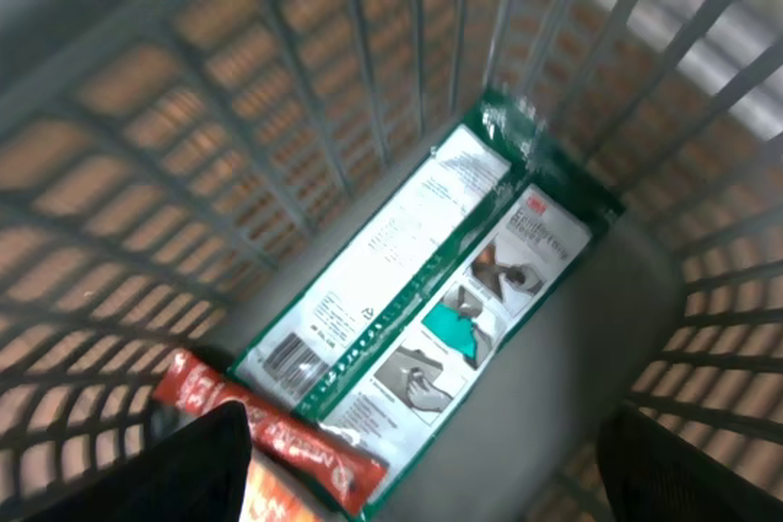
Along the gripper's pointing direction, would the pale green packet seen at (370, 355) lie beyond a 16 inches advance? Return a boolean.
False
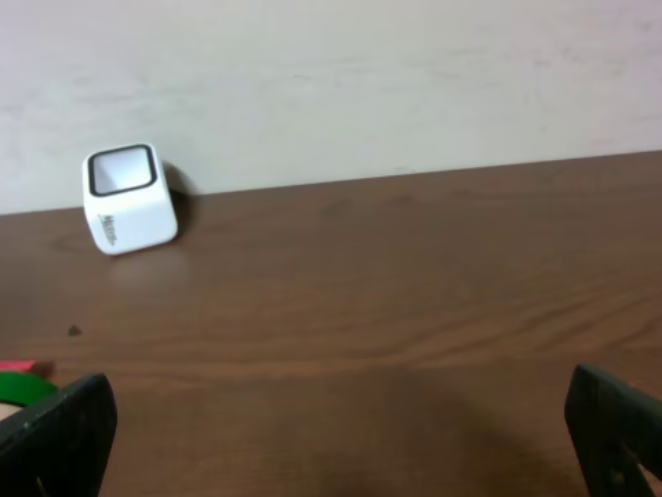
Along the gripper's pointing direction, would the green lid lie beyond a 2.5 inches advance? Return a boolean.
True
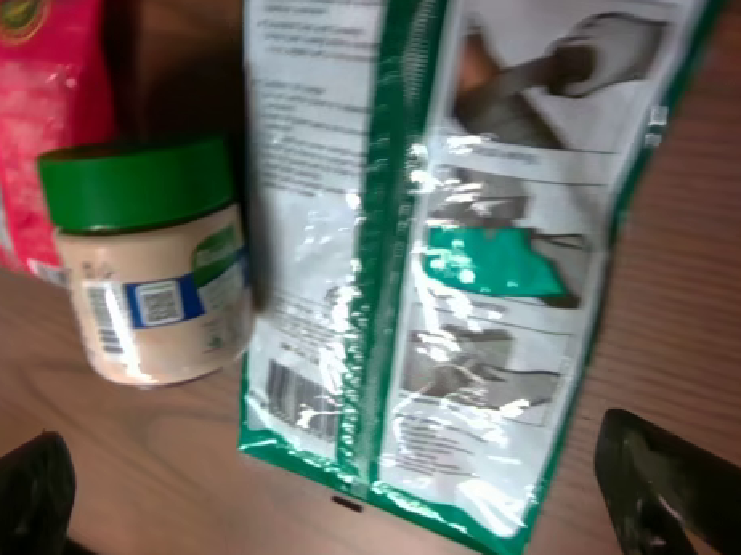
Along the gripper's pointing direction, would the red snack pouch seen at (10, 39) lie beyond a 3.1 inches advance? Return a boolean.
True
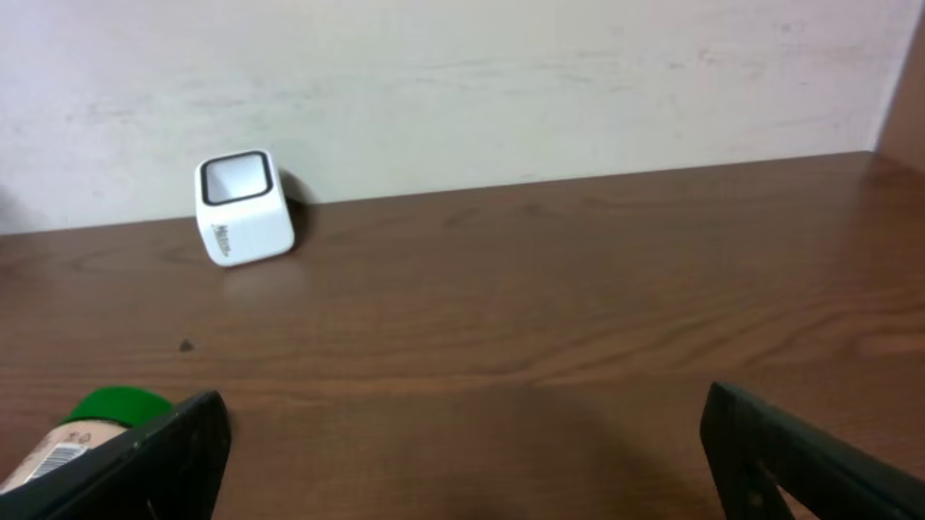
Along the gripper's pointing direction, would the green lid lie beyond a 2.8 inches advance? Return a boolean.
True
